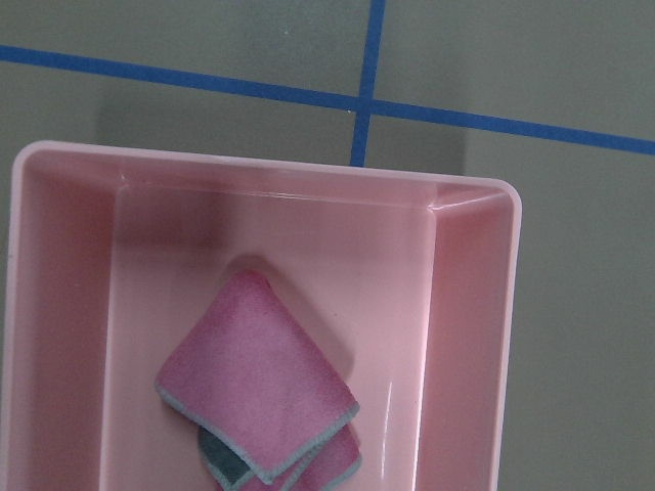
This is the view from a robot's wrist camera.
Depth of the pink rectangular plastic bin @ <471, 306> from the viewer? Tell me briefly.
Depth: 27.8 cm.

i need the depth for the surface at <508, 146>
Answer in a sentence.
It's about 34.2 cm away.

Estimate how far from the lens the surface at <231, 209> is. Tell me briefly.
32.5 cm or so.

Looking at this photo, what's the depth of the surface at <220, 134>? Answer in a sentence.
I'd say 32.6 cm.

